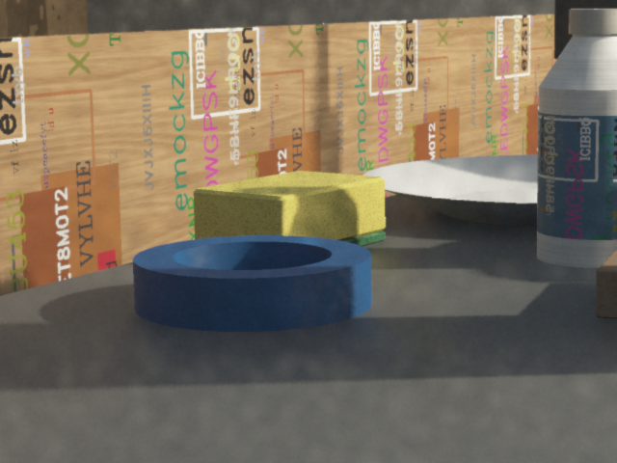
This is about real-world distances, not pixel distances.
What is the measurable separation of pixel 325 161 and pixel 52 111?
0.463 m

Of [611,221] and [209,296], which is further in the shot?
[611,221]

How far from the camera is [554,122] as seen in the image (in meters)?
0.751

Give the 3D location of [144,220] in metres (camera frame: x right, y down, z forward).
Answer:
(-0.158, -0.011, 1.352)

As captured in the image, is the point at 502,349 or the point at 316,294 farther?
the point at 316,294

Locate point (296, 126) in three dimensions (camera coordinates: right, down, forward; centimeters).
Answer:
(-1.3, -11.7, 156.8)

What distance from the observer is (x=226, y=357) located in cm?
57.4

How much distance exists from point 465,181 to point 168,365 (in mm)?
510

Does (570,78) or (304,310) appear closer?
(304,310)

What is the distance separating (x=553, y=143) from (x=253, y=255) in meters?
0.176

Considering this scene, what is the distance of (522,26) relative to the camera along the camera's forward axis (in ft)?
6.768

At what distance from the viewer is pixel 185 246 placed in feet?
2.282

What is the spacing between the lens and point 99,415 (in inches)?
19.54

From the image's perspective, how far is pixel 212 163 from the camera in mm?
1439

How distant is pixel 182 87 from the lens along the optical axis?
1.387 meters

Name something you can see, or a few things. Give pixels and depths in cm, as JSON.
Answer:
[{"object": "sponge", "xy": [294, 207], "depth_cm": 76.8}]

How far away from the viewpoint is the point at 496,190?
1026 millimetres

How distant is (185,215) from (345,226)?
616 millimetres
